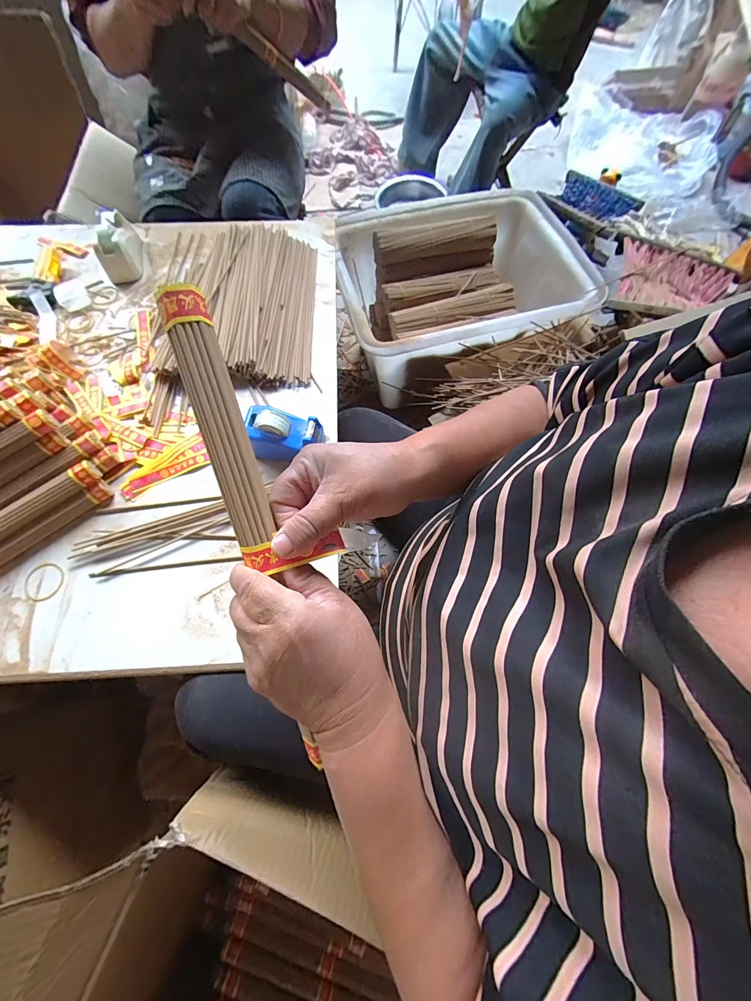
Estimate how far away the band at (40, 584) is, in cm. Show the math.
Edge pixels: (44, 562), (44, 602)
Physical span ≈ 4.8 cm
Apparent span = 602 - 562 = 40 px
Focal length ≈ 350 px
Depth = focal length × physical span / apparent span = 350 × 4.8 / 40 = 42.0 cm
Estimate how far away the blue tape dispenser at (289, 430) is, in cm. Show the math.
Edge pixels: (244, 422), (324, 440)
Physical span ≈ 10.9 cm
Apparent span = √((324 - 244)² + (440 - 422)²) = 82 px
Depth = focal length × physical span / apparent span = 350 × 10.9 / 82 = 46.5 cm
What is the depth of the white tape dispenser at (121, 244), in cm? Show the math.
Edge pixels: (115, 211), (115, 286)
Physical span ≈ 13.1 cm
Apparent span = 286 - 211 = 75 px
Depth = focal length × physical span / apparent span = 350 × 13.1 / 75 = 61.1 cm
